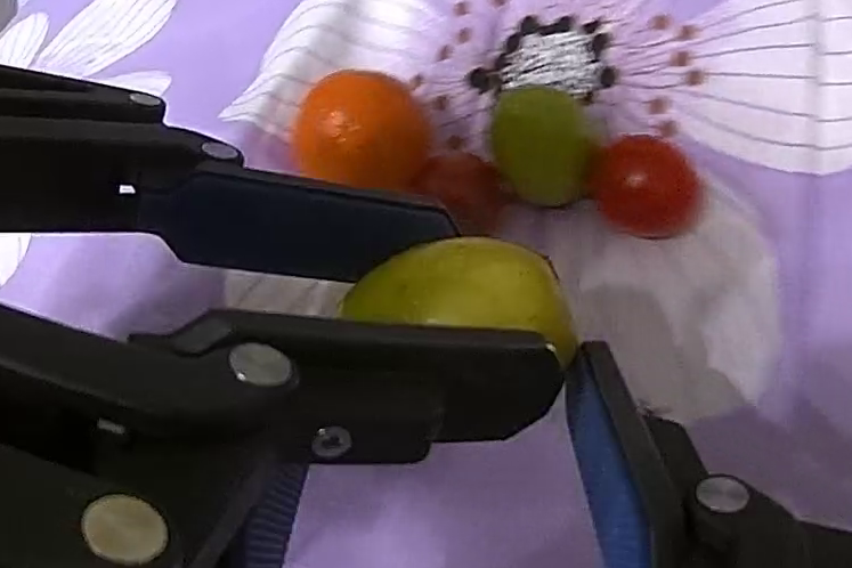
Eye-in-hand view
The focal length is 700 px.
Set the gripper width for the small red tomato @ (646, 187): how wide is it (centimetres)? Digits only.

3.2

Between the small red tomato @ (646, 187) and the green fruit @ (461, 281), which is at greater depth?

small red tomato

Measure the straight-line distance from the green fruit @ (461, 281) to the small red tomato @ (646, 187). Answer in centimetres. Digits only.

9.6

